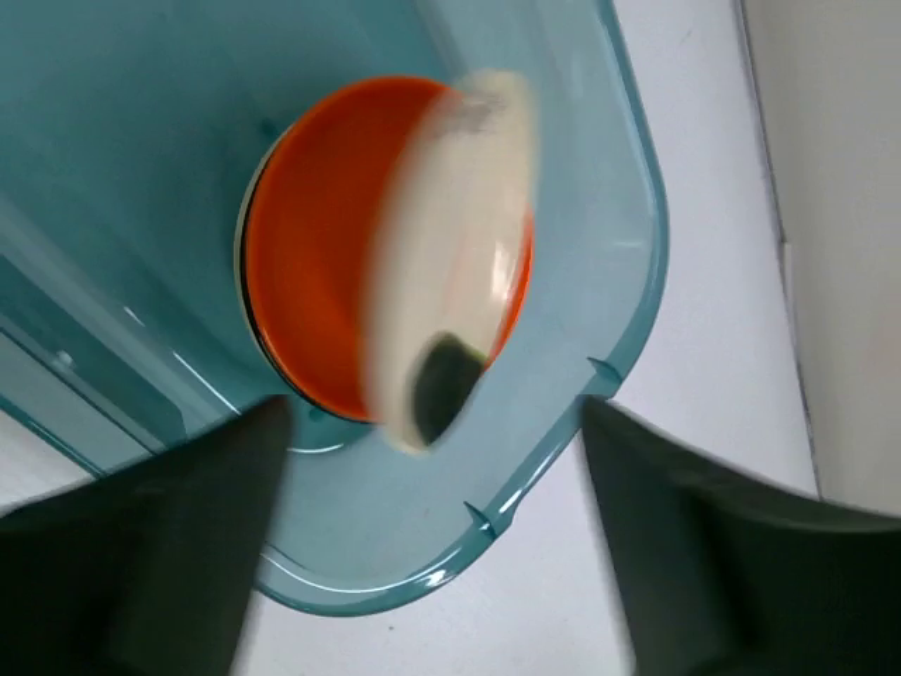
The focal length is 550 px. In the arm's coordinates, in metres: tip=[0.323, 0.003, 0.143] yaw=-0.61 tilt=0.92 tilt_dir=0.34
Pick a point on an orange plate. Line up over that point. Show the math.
Orange plate: pixel (311, 224)
Going straight down, the gripper lands at: (309, 356)
Gap right in the image: about 0.002 m
Gap up in the image: about 0.051 m
Image right, in the arm's axes = (cos(yaw), sin(yaw)) = (cos(-0.61), sin(-0.61)) = (0.820, -0.573)
Image up, in the arm's axes = (-sin(yaw), cos(yaw)) = (0.573, 0.820)
Move = gap right * image right + gap up * image up = 0.002 * (0.820, -0.573) + 0.051 * (0.573, 0.820) = (0.031, 0.041) m
New position = tip + move = (0.323, 0.003) + (0.031, 0.041) = (0.354, 0.044) m
Length of the move = sqrt(0.031^2 + 0.041^2) = 0.051 m
Already lined up (within 0.02 m)? 0.051 >= 0.02, so no
